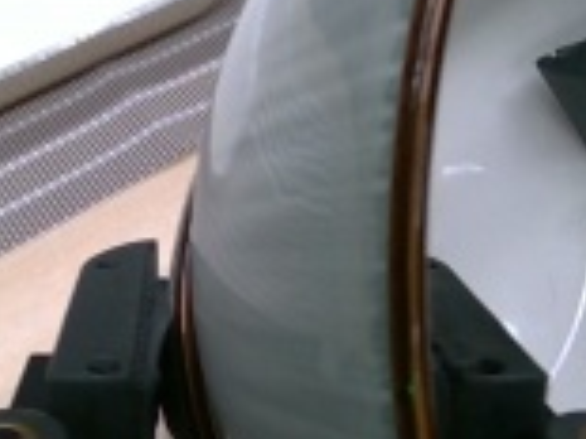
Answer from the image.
point x=137, y=149 depth from viewpoint (metres) = 0.236
point x=130, y=96 distance from viewpoint (metres) = 0.248
distance camera to point x=466, y=92 (metres) = 0.125
point x=141, y=47 camera distance (metres) = 0.260
point x=497, y=361 distance to camera (metres) = 0.077
sensor-to-point x=516, y=365 distance (metres) = 0.076
